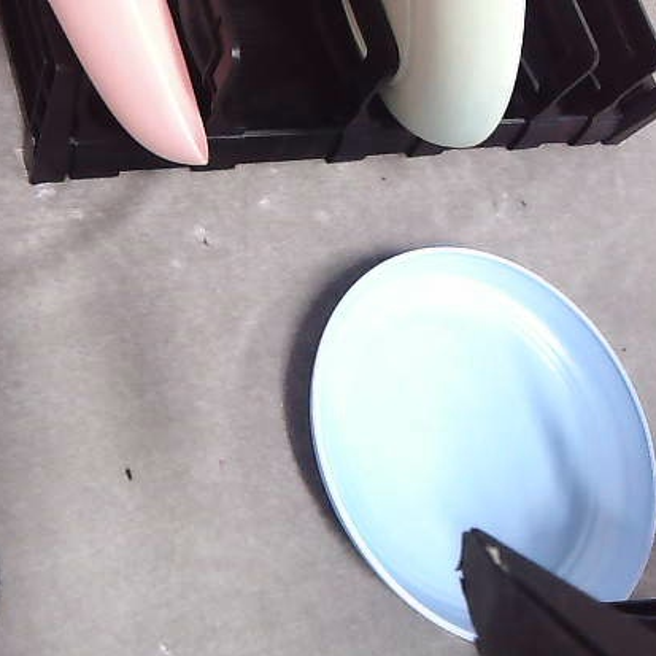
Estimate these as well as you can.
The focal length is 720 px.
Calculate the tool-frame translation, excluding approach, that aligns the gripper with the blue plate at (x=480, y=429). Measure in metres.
Right: 0.133 metres / down: 0.089 metres
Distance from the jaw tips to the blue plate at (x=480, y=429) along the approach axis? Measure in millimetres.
250 millimetres
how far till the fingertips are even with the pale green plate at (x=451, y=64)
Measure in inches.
8.4 inches
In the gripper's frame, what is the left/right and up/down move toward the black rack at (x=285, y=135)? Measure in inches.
Right: 1.0 inches / up: 2.4 inches
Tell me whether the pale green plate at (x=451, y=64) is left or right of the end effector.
Right
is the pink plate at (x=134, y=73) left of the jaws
Yes
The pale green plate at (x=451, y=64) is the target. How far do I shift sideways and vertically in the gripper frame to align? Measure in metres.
Right: 0.088 metres / up: 0.089 metres
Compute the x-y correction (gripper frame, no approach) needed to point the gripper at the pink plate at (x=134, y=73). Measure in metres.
Left: 0.033 metres / up: 0.083 metres
